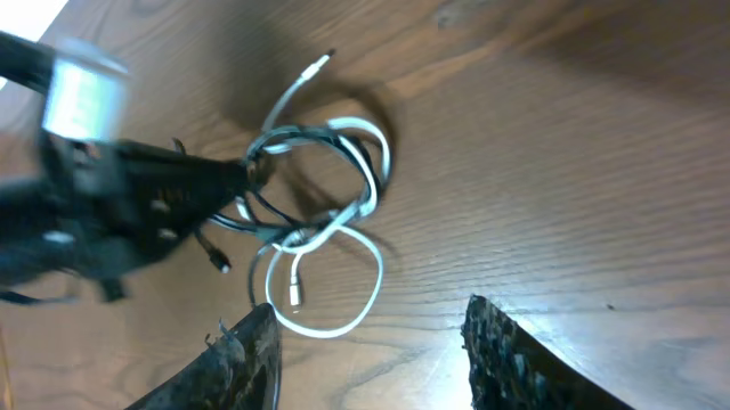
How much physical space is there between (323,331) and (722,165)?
288 mm

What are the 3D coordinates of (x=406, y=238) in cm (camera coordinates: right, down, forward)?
(3.4, 2.6, 27.7)

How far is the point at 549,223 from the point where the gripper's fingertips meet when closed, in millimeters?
175

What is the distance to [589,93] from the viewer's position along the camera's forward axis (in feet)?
0.69

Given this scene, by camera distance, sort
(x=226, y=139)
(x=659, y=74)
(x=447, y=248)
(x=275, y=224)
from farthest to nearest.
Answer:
(x=226, y=139) > (x=275, y=224) > (x=447, y=248) > (x=659, y=74)

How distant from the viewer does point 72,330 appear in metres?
0.61

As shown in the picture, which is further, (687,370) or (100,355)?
(100,355)

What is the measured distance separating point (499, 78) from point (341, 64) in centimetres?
12.5

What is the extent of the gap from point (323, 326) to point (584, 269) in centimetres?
20.9

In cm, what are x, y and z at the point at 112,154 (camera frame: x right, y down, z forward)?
(-14.4, -2.8, 21.1)

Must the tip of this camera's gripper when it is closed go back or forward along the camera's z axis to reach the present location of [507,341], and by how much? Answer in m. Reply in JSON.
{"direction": "back", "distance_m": 0.024}

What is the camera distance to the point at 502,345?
0.07 metres

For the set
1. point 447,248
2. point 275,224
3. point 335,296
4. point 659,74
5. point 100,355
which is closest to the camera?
point 659,74

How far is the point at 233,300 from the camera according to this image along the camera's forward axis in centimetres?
38.7

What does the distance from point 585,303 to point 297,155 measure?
241 millimetres

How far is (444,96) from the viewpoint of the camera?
0.834 feet

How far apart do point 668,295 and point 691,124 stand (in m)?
0.09

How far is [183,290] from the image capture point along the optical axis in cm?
43.3

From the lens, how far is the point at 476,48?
24.1cm

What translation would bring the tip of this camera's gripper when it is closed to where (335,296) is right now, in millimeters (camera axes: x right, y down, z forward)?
(-22, 45, 220)

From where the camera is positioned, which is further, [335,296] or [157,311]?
[157,311]

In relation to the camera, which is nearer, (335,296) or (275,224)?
(335,296)

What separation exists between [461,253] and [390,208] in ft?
0.20

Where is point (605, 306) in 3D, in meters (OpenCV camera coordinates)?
(0.141, 0.060, 0.212)

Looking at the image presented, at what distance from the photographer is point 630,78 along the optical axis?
7.85 inches

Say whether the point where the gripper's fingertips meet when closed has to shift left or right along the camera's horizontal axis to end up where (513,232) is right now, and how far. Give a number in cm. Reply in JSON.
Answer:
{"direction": "right", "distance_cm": 9.7}

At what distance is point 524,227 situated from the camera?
232 millimetres
